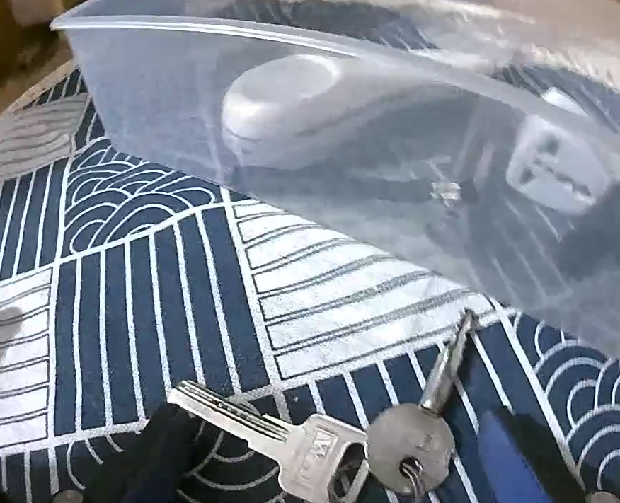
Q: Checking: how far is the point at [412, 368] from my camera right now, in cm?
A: About 12.0 cm from the camera.
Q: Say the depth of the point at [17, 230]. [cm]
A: About 16.6 cm.
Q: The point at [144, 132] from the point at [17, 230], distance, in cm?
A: That's roughly 7.5 cm.
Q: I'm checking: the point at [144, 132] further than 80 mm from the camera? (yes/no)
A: Yes
